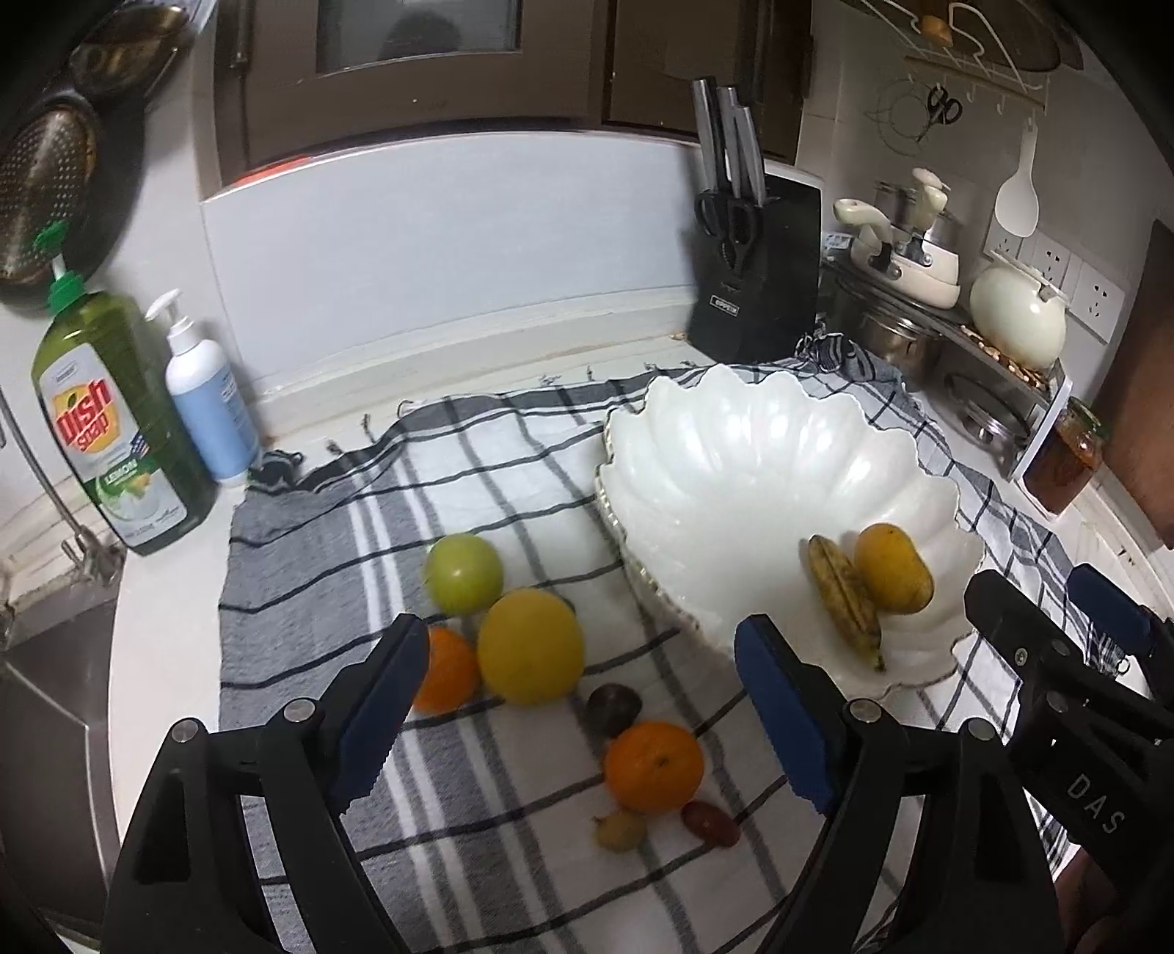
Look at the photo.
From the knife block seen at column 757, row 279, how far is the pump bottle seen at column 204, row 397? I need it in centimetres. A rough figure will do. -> 54
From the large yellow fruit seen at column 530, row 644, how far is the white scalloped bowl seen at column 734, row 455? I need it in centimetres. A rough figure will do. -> 24
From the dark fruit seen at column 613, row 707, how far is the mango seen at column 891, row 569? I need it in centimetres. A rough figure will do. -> 20
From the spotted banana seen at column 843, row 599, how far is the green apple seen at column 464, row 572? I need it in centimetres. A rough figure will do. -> 23
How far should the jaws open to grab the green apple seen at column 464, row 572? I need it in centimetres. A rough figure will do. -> 5
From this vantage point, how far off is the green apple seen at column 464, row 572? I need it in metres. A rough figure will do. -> 0.24
